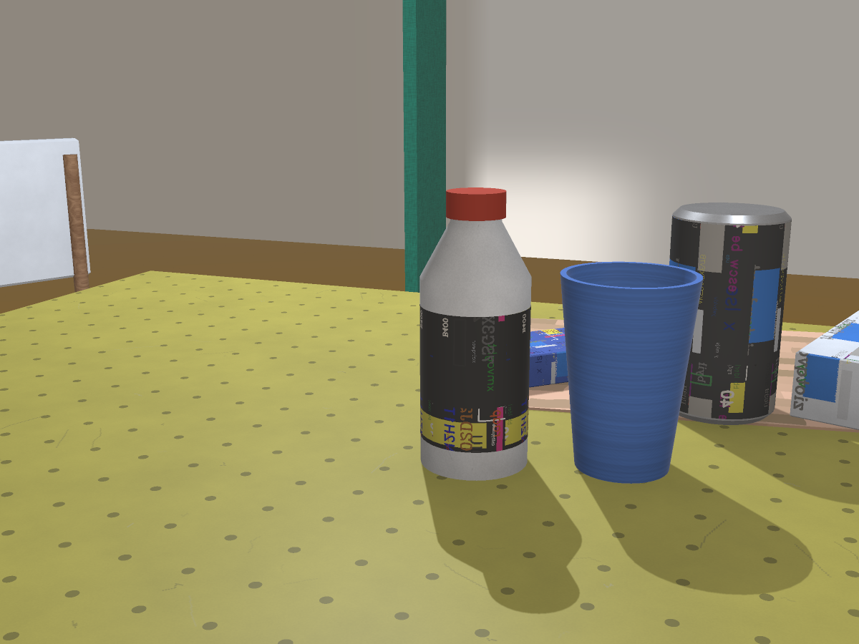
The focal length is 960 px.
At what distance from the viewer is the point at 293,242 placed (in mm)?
5844

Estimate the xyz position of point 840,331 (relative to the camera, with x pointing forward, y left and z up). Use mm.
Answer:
(606, -259, -6)

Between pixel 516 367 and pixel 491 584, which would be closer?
pixel 491 584

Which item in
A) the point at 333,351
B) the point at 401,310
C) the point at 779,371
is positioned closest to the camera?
the point at 779,371

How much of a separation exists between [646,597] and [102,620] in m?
0.208

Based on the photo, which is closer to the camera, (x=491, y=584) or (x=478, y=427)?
(x=491, y=584)

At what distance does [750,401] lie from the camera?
551mm

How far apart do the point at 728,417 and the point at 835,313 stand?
150.19 inches

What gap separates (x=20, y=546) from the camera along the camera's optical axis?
0.418m

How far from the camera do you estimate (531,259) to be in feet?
17.348

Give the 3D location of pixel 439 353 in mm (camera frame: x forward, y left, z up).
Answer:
(476, -5, -16)

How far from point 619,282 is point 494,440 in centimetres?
11.0

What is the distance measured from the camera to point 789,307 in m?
4.160

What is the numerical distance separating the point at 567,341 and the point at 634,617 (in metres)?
0.159

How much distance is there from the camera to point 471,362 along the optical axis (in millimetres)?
470

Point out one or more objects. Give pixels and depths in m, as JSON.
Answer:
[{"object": "bottle", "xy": [474, 343], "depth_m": 0.468}, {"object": "can", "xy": [733, 307], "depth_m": 0.537}]

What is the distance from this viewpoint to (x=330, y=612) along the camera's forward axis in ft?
1.200

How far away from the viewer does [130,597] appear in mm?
376
